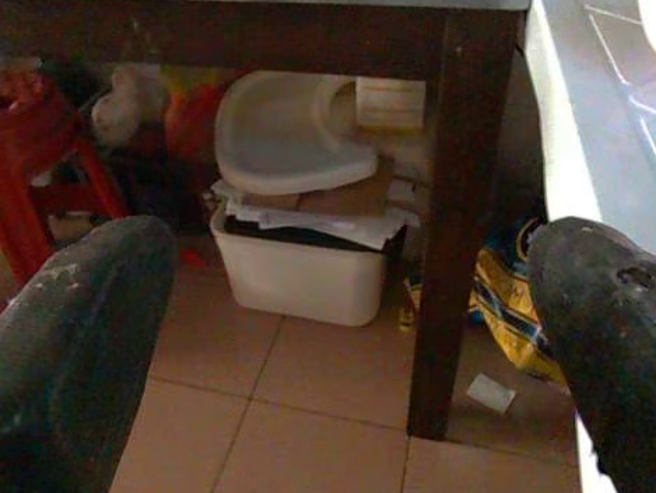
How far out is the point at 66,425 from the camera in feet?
0.207

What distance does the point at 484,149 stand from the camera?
1.762ft

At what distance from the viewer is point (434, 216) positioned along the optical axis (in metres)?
0.606

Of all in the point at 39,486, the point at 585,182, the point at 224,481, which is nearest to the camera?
the point at 39,486

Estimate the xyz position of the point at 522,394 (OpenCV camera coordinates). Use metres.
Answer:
(0.310, 0.235, 0.934)

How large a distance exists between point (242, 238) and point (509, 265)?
424 millimetres

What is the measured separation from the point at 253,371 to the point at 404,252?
32.7 centimetres

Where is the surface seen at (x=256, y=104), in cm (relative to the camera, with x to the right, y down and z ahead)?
(-14.3, -28.4, 112.7)

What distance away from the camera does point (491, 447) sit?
877 millimetres

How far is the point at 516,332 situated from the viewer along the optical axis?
0.841 metres

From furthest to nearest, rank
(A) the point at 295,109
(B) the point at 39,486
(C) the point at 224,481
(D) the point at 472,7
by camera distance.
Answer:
(A) the point at 295,109 > (C) the point at 224,481 > (D) the point at 472,7 > (B) the point at 39,486

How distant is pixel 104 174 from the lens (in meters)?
1.028

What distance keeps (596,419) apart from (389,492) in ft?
2.700

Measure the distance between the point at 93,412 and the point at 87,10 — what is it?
22.54 inches

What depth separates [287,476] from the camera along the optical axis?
0.857 metres

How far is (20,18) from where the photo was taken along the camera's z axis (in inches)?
22.27

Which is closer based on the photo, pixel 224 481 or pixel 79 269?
pixel 79 269

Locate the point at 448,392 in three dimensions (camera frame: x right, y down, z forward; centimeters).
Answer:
(16.6, 20.1, 80.8)

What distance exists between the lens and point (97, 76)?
46.39 inches

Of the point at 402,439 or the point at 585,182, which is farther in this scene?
the point at 402,439

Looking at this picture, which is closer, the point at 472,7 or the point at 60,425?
the point at 60,425

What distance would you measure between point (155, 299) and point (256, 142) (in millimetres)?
967

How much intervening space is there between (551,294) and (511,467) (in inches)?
33.56
